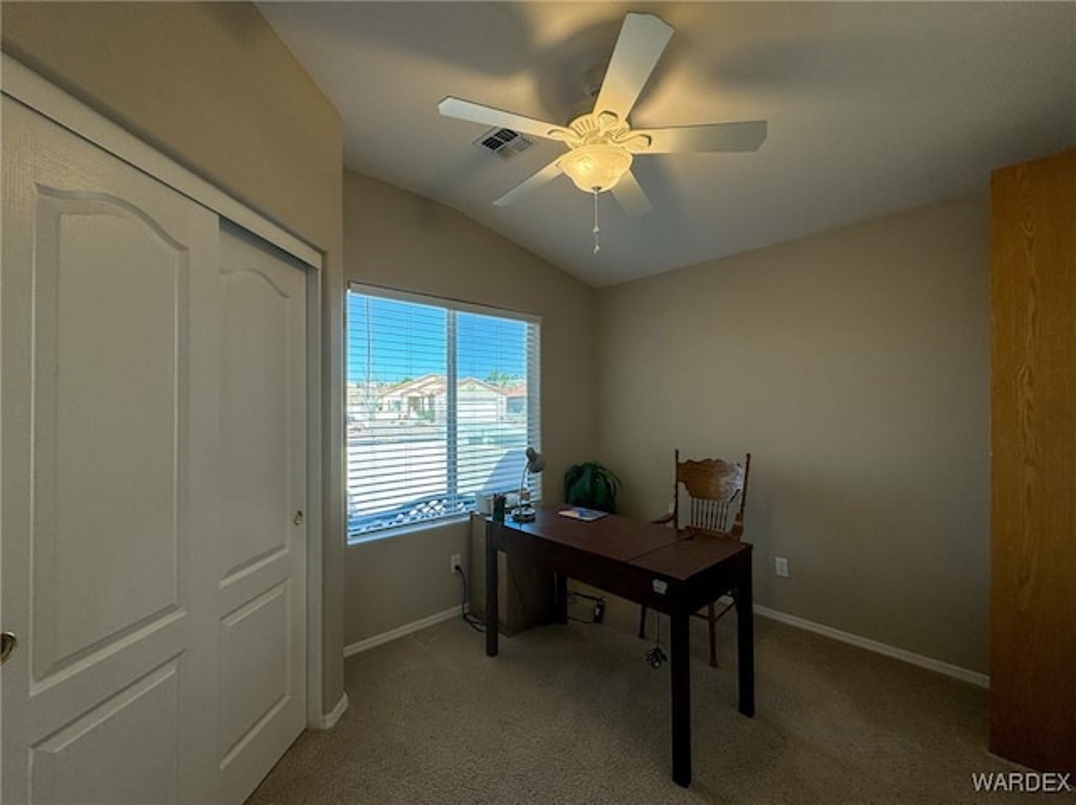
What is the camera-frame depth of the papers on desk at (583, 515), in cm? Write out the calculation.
Edge pixels: (560, 510), (602, 518)
Actual size parallel to the image plane: about 26.2 cm
Apparent size = sqrt((602 - 560)^2 + (518 - 510)^2) = 43 px
Focal length: about 460 px
Distance from the camera = focal length * actual size / apparent size = 460 * 26.2 / 43 = 280.3 cm
